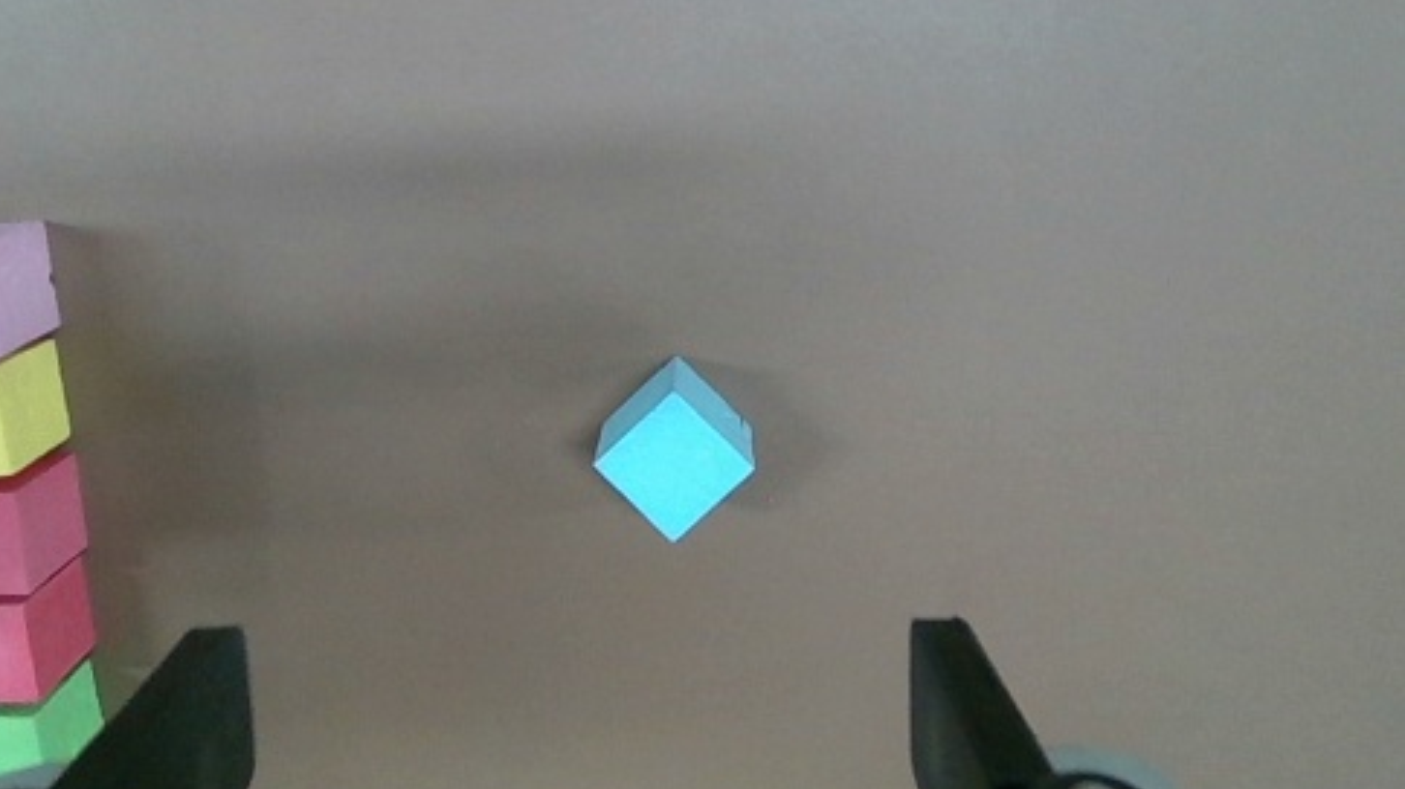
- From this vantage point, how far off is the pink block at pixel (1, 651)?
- That's 0.612 metres.
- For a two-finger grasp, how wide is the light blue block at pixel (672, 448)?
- About 0.073 metres across.
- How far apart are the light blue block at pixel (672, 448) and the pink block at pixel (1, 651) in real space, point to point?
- Around 0.391 metres.
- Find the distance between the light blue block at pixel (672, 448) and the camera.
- I'd estimate 0.566 metres.
